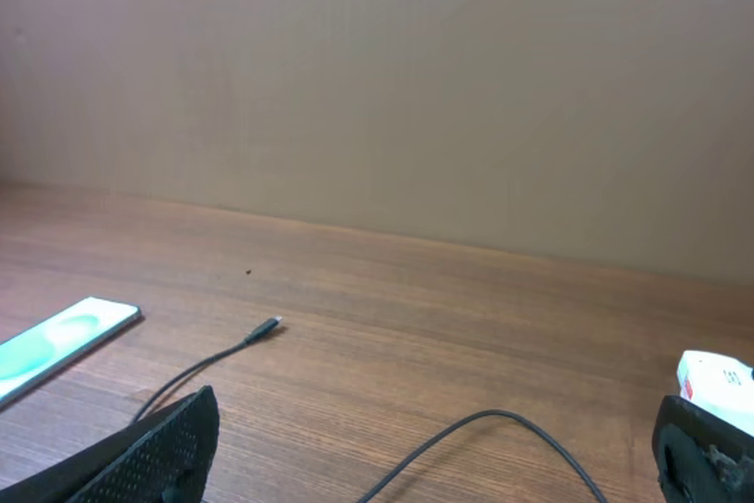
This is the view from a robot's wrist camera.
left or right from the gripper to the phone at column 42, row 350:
left
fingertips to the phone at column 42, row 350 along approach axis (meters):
0.239
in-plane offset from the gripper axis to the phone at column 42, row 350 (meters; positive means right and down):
-0.339, 0.166
